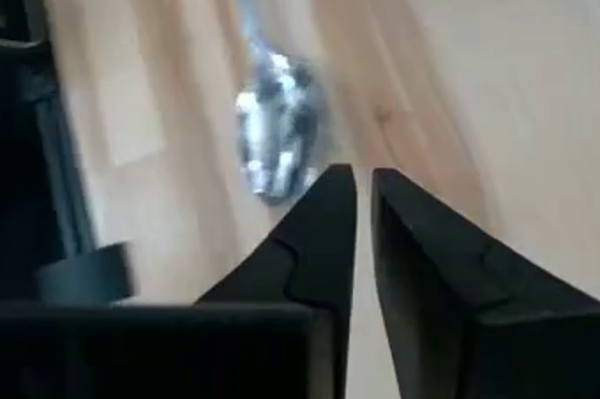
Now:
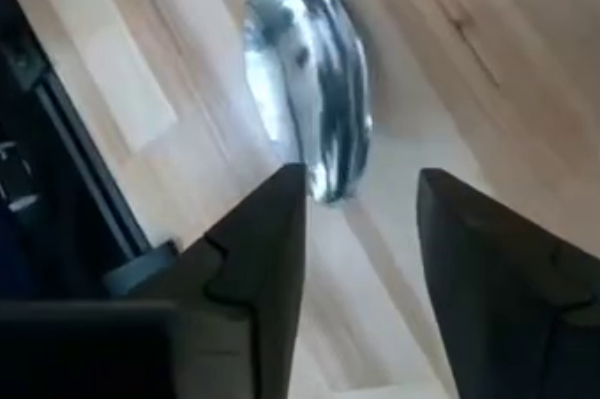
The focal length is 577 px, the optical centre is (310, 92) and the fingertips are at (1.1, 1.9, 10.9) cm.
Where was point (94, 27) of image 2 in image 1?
[115, 68]
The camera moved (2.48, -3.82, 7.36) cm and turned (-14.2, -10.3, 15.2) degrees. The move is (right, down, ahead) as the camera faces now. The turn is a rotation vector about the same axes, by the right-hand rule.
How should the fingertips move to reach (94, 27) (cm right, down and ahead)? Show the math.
Same point in image 1: (115, 68)
Lens distortion: small
With the camera's turn undone = (115, 68) rotated by (14.2, 10.3, -15.2) degrees = (202, -35)
Parallax in x = 202 - 94 = 108 px
Pixels from centre = 202 - 310 = -108 px
Depth = (focal length * move right - pixels from centre * move ahead) / parallax = (577 * 2.48 - (-108) * 7.36) / 108 = (1430.96 - (-794.88)) / 108 = 2225.84 / 108 = 20.6 cm
Right of the camera = (x - centre x) * depth / focal length = (94 - 310) * 20.6 / 577 = -7.7 cm
Down from the camera = (y - centre y) * depth / focal length = (27 - 92) * 20.6 / 577 = -2.3 cm
Offset = (right, down, depth) - fingertips = (-7.7, -2.3, 20.6) - (1.1, 1.9, 10.9) = (-8.8, -4.2, 9.7) cm
If I closed now, would that point be between the fingertips? no
